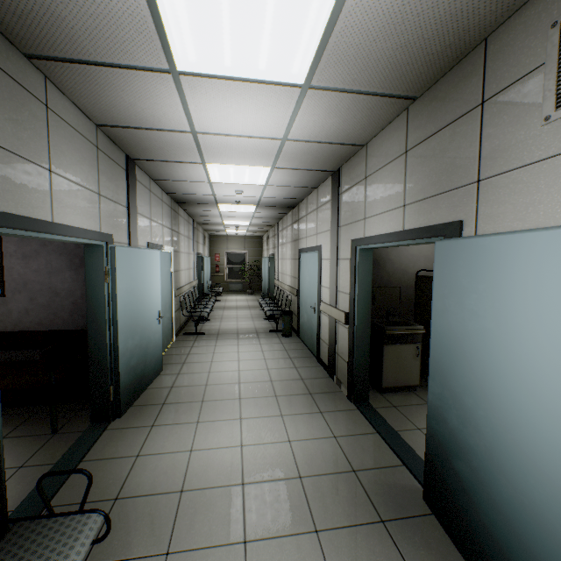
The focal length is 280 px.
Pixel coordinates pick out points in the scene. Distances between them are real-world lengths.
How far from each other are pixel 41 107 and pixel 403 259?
461cm

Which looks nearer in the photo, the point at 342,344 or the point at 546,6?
the point at 546,6

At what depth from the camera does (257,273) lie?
14969 mm

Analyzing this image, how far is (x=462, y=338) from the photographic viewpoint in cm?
179

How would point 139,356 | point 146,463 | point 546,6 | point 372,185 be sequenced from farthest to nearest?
point 139,356, point 372,185, point 146,463, point 546,6

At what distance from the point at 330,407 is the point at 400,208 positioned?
2589 millimetres

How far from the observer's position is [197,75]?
7.00 feet

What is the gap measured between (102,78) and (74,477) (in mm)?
3315

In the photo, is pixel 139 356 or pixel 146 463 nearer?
pixel 146 463

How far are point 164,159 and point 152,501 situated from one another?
3.86 meters

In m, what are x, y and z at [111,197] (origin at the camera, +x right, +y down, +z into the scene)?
(-2.00, -0.98, 3.32)

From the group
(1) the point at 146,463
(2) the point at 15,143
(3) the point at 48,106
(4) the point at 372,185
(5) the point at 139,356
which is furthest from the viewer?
(5) the point at 139,356

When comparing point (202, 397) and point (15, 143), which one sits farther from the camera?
point (202, 397)

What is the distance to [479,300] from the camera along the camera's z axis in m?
1.65

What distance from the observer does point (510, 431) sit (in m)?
1.44

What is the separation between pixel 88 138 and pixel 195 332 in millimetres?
5156

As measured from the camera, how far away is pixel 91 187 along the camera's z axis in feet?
9.37

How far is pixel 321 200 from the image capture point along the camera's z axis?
515cm

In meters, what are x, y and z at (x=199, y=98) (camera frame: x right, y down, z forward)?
(-0.70, -1.57, 2.42)

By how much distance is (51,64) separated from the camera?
201 centimetres

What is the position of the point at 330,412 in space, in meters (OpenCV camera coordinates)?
(0.62, 1.66, 3.54)

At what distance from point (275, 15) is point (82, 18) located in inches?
44.0

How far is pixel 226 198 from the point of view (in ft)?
20.8
